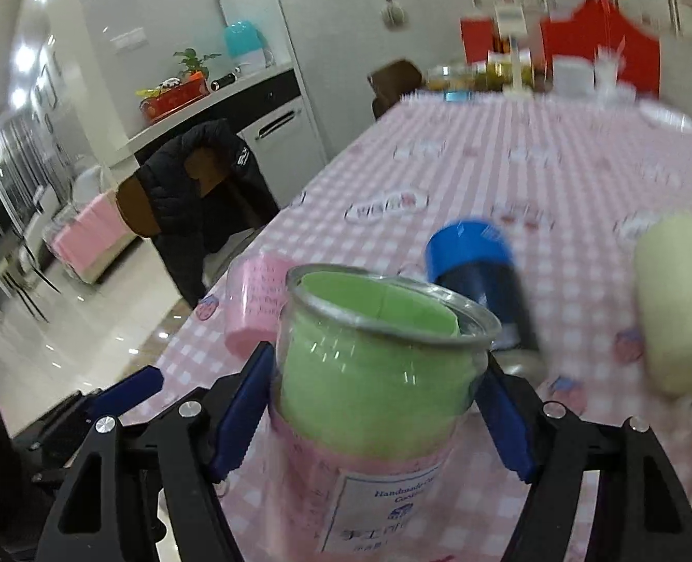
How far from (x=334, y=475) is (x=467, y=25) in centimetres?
117.3

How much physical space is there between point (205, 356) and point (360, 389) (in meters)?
0.234

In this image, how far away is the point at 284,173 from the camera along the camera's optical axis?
1.369 metres

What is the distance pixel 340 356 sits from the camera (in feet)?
0.268

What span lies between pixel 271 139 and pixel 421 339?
4.510ft

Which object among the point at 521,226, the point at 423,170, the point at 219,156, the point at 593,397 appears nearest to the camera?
the point at 593,397

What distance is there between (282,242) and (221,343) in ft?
0.465

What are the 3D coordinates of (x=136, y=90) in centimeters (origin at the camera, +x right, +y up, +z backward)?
(-87.5, 75.1, -92.2)

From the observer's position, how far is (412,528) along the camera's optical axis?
13.6cm

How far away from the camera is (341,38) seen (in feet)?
3.531

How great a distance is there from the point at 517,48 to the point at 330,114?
41.01 inches

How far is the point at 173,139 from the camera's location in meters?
0.794

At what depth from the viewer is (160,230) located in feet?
2.546

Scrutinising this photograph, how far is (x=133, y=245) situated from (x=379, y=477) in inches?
118.61

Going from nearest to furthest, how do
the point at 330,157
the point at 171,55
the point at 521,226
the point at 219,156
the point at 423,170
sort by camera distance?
the point at 521,226 < the point at 423,170 < the point at 219,156 < the point at 171,55 < the point at 330,157

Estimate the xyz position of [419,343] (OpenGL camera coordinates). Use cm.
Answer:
(1.8, -1.6, -7.8)

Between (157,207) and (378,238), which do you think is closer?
(378,238)

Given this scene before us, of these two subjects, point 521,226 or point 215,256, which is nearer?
point 521,226

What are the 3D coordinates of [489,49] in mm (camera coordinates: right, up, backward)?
(452, 748, -757)

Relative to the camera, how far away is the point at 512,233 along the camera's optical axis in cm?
27.6

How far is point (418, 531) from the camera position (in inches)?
5.24

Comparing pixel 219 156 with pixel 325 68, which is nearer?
pixel 219 156

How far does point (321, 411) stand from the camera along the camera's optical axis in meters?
0.084
